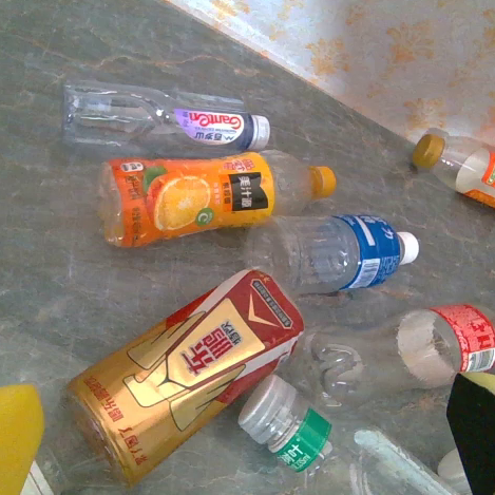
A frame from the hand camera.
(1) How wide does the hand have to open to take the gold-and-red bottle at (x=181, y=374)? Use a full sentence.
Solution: The physical width of the gold-and-red bottle at (x=181, y=374) comes out to 6.0 centimeters.
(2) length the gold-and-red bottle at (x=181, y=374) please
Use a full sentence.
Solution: In the real world, the longest dimension of the gold-and-red bottle at (x=181, y=374) is about 13.9 centimeters.
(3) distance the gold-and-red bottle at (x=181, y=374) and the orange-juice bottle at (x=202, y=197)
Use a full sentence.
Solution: The real-world distance between the gold-and-red bottle at (x=181, y=374) and the orange-juice bottle at (x=202, y=197) is approximately 13.0 centimeters.
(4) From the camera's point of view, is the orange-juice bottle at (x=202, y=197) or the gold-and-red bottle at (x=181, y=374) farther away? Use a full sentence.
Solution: Out of the gold-and-red bottle at (x=181, y=374) and the orange-juice bottle at (x=202, y=197), the one further from the camera is the orange-juice bottle.
